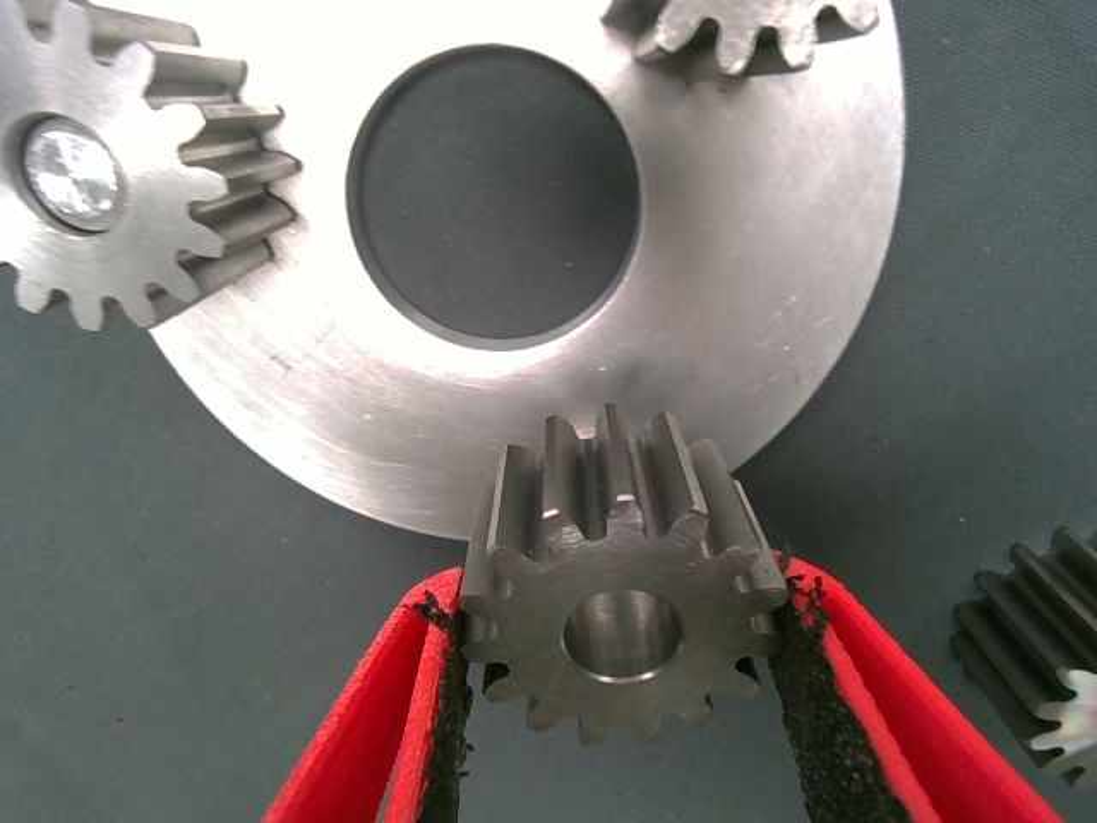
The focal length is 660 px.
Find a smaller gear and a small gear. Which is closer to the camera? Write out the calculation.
Smaller gear: at (1025, 638), depth ≈ 14.2 cm
Small gear: at (653, 515), depth ≈ 8.0 cm
Depths: 8.0 < 14.2
Closer to the camera: small gear
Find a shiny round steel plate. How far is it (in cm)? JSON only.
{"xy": [772, 172], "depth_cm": 10.9}
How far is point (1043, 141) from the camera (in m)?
0.114
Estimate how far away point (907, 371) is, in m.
0.132
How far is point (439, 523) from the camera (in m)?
0.139
